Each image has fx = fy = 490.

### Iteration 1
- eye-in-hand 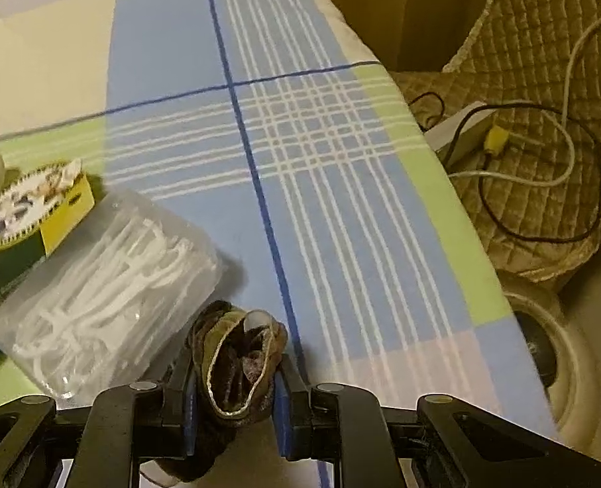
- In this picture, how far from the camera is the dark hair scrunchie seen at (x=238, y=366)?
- 5.2 inches
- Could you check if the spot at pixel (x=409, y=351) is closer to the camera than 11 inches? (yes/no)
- yes
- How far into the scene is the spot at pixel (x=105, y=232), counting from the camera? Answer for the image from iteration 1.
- 7.6 inches
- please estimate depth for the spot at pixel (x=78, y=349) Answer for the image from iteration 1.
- 6.6 inches

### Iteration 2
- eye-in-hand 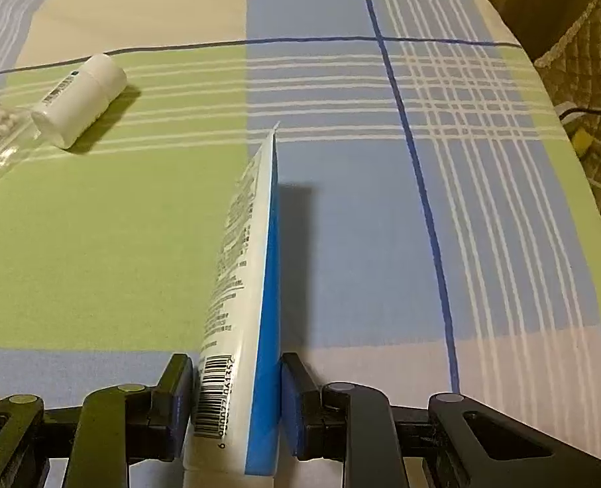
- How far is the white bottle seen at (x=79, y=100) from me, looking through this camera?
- 8.5 inches
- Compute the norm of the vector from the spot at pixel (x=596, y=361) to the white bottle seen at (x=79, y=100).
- 10.4 inches
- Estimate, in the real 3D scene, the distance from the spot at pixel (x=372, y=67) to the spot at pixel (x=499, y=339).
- 6.1 inches
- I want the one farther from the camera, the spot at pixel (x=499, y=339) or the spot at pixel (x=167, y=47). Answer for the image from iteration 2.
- the spot at pixel (x=167, y=47)
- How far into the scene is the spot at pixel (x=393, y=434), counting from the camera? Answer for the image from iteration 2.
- 3.1 inches
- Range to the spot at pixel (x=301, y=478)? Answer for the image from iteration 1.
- 6.6 inches
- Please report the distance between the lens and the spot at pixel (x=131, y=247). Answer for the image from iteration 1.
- 7.5 inches
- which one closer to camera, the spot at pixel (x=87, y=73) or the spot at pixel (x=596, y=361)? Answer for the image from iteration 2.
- the spot at pixel (x=596, y=361)
